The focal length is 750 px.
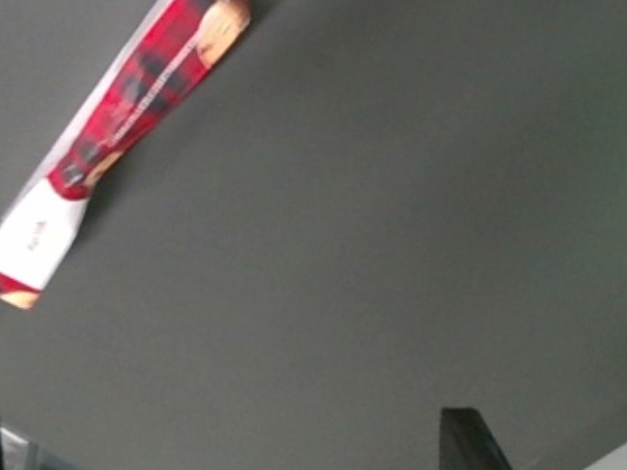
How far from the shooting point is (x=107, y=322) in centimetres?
61.1

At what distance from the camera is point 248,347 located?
0.647m

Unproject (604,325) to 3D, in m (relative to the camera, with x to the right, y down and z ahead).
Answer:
(0.260, 0.080, 0.696)

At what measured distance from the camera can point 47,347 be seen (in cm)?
61.6

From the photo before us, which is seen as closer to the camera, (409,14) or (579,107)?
(409,14)

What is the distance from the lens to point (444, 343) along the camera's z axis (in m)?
0.678

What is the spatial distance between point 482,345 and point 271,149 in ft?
0.907

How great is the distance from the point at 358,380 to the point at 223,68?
1.040 ft

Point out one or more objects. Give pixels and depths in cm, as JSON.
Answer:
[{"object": "box", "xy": [120, 124], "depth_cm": 45.0}]

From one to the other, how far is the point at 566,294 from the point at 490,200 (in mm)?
129

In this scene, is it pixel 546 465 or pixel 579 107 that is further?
pixel 546 465

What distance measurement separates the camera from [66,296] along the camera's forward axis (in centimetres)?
59.2

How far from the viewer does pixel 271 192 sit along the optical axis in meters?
0.571

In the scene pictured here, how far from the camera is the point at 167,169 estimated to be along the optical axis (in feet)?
1.789

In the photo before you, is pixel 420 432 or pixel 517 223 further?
pixel 420 432

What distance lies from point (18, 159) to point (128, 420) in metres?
0.269

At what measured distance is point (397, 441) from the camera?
73.5 cm

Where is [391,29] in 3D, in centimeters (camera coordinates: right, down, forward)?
(5.4, -14.3, 51.6)
